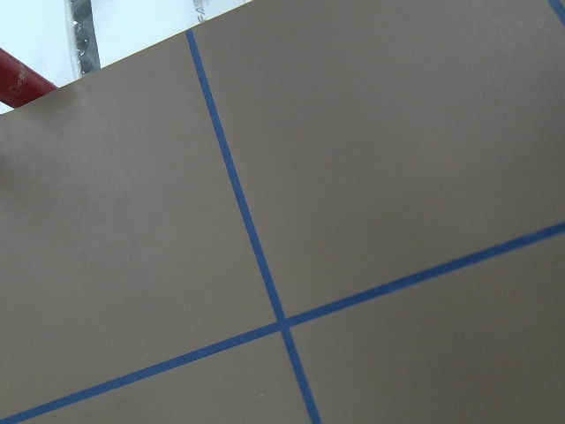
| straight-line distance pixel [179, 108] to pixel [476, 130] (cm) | 34 |
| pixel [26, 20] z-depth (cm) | 73 |
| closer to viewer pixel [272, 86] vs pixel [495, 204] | pixel [495, 204] |
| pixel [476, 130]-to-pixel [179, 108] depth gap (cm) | 8 |
